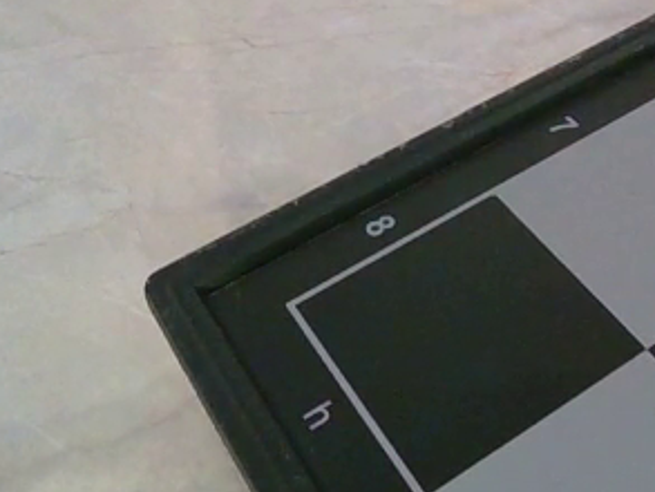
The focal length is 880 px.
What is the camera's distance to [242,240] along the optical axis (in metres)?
0.153

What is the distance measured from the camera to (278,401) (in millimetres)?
134

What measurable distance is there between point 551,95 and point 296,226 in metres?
0.054

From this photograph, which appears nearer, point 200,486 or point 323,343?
point 323,343

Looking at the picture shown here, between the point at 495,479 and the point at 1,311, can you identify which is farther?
the point at 1,311

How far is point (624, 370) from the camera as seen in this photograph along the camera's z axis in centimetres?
12.6

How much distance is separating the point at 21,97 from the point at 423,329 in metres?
0.166

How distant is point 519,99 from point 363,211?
0.038 m

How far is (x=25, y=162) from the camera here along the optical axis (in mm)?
240

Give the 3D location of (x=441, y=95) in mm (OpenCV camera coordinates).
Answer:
(30, -40, 229)

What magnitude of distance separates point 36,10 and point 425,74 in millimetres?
127

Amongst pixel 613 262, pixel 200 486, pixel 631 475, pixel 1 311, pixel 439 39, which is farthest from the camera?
pixel 439 39

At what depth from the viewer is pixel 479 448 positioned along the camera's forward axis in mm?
123

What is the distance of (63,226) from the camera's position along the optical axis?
0.732 ft

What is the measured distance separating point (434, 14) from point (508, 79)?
36 millimetres

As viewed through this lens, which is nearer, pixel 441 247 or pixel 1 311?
pixel 441 247

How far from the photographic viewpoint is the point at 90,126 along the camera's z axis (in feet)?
0.805

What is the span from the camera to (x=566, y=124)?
0.522 feet

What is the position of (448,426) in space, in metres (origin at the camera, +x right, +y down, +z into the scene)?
(0.018, 0.026, 0.126)

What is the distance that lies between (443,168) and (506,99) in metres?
0.020

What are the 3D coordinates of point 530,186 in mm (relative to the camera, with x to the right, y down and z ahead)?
(36, -10, 151)

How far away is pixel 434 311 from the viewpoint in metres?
0.139

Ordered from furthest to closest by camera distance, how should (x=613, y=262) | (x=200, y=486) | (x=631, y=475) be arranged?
(x=200, y=486) → (x=613, y=262) → (x=631, y=475)
